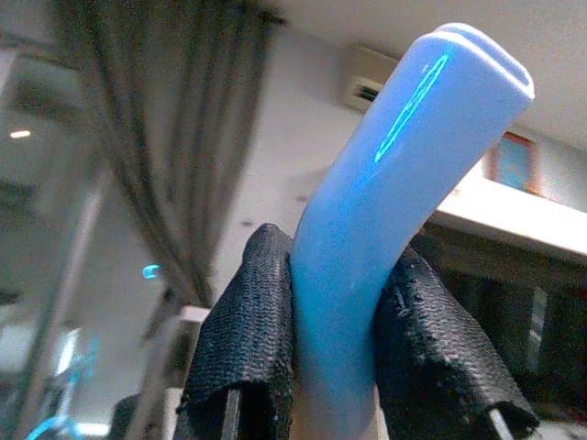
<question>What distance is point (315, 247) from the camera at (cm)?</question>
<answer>7.1 centimetres</answer>
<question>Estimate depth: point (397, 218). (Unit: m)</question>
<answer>0.070 metres</answer>
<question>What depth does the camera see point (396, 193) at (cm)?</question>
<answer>6.9 centimetres</answer>
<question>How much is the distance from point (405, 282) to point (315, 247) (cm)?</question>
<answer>1.8 centimetres</answer>
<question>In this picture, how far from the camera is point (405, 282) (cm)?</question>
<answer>7.0 centimetres</answer>
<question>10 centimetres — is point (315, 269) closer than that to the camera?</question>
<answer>yes</answer>
